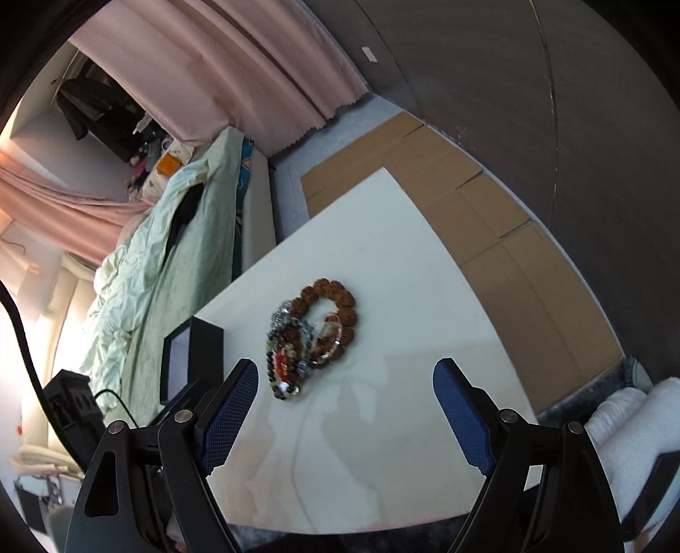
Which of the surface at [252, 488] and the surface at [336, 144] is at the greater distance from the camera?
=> The surface at [336, 144]
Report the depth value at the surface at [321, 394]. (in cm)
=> About 23.5 centimeters
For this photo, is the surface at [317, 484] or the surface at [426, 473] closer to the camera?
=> The surface at [426, 473]
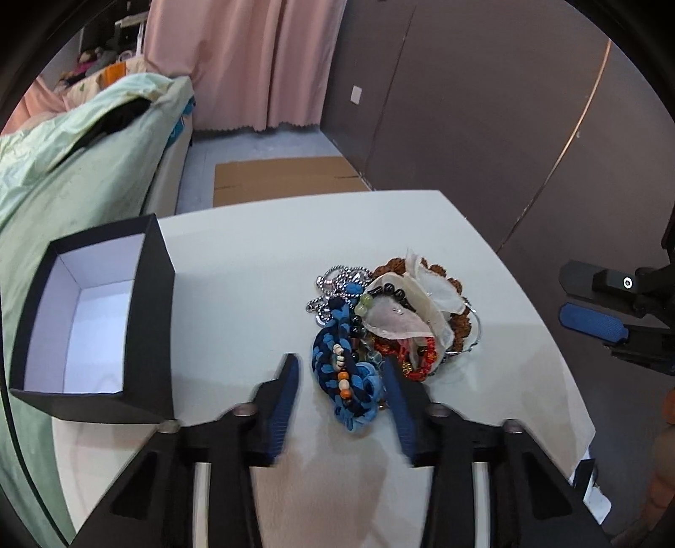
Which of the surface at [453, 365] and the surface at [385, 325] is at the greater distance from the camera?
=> The surface at [453, 365]
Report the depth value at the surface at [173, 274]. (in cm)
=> About 16.6 centimeters
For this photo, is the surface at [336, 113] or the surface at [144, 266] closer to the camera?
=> The surface at [144, 266]
